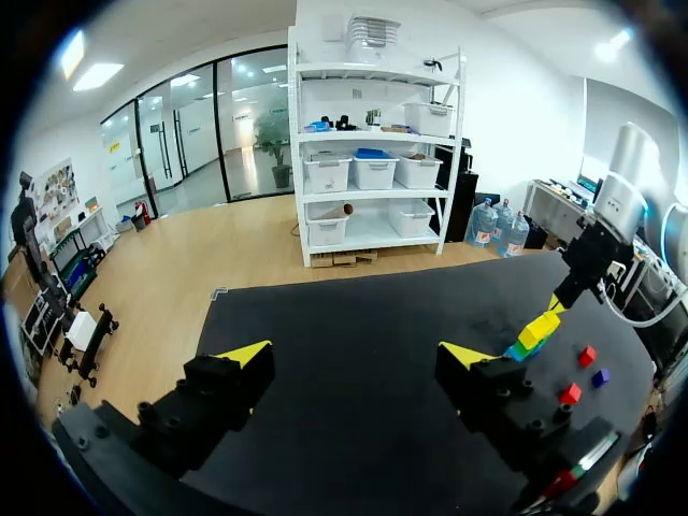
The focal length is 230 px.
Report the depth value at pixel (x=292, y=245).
About 1.930 m.

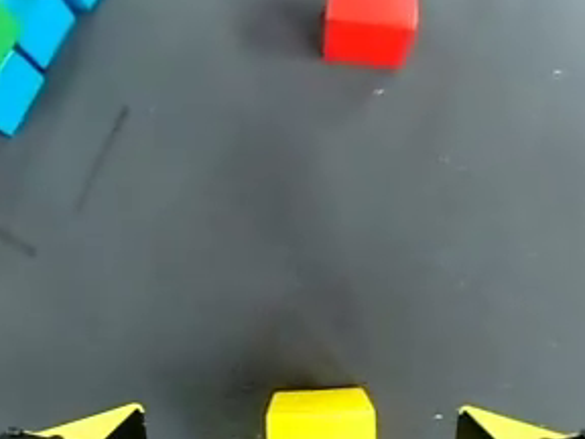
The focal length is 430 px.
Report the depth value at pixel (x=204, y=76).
About 0.160 m.

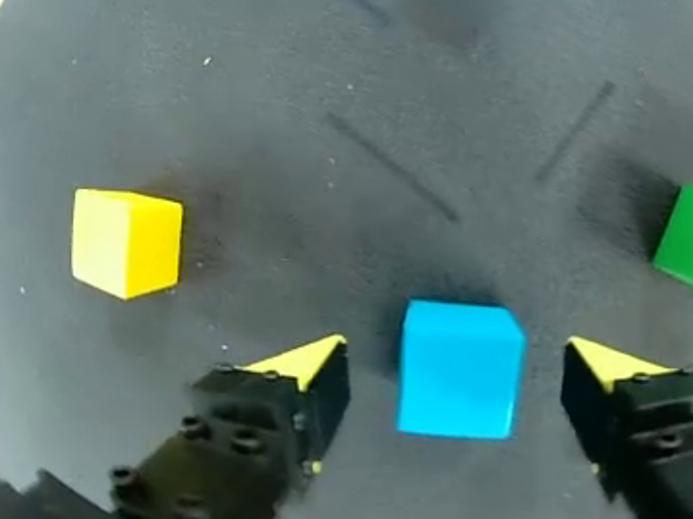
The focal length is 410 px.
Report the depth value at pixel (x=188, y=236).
About 0.140 m.

